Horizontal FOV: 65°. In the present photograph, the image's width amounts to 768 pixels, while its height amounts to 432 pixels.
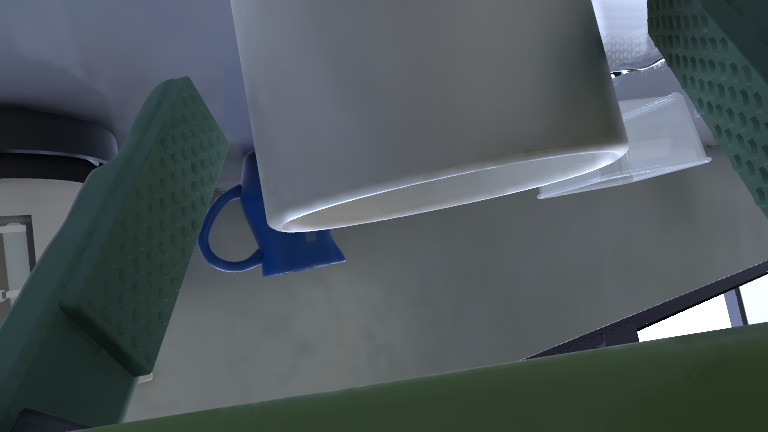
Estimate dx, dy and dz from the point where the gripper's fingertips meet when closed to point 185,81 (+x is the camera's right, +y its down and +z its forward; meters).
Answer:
(-0.053, 0.005, 0.003)

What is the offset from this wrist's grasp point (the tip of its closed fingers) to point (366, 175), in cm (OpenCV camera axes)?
(-0.9, 3.1, -3.9)

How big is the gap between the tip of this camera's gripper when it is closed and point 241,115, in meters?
0.259

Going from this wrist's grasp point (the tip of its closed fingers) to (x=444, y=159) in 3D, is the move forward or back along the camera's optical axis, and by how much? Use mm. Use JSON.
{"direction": "back", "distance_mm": 43}

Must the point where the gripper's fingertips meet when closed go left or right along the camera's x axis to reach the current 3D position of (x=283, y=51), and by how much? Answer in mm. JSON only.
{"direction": "left", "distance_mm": 25}

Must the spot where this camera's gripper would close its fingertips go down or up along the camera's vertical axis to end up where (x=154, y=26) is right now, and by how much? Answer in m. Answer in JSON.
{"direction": "up", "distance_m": 0.037}

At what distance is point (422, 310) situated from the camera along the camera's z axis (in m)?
0.780

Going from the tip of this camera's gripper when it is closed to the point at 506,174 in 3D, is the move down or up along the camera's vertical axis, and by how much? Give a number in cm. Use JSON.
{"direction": "down", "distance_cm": 2.6}

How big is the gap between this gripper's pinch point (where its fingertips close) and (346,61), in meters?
0.041

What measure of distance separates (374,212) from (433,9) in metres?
0.077

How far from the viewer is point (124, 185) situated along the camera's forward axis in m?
0.117

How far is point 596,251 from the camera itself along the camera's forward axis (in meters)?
1.028

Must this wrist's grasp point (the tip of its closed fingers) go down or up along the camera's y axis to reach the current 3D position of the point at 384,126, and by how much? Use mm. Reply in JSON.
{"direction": "down", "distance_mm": 23}

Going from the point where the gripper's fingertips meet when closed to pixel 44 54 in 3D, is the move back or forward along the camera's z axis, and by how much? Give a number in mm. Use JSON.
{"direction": "forward", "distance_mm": 100}

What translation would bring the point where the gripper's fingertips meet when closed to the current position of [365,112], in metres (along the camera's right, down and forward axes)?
(-0.009, 0.020, -0.039)

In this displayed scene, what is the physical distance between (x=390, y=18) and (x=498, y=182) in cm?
7.8

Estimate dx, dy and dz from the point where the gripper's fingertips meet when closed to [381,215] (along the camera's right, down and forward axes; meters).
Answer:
(-0.007, 0.037, 0.029)

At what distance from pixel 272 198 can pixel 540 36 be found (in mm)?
58

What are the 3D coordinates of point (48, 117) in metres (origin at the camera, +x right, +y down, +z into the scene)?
(-0.166, -0.049, 0.300)

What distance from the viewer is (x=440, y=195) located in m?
0.174
